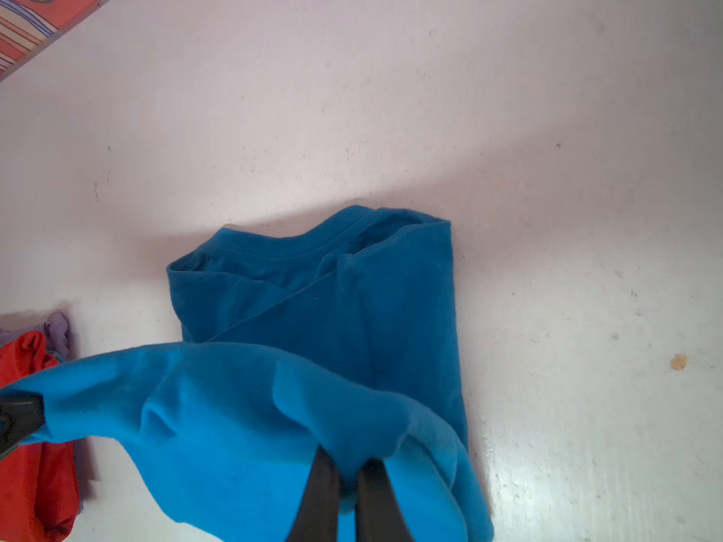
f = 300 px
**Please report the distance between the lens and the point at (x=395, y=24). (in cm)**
Maybe 21.4 cm.

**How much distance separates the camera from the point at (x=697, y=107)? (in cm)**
16.0 cm from the camera.

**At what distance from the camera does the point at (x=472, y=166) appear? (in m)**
The depth is 0.195 m.

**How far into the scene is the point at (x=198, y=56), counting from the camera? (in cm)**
Its depth is about 28.3 cm.

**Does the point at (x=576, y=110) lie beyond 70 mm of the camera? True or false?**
true

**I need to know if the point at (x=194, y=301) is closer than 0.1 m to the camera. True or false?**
false

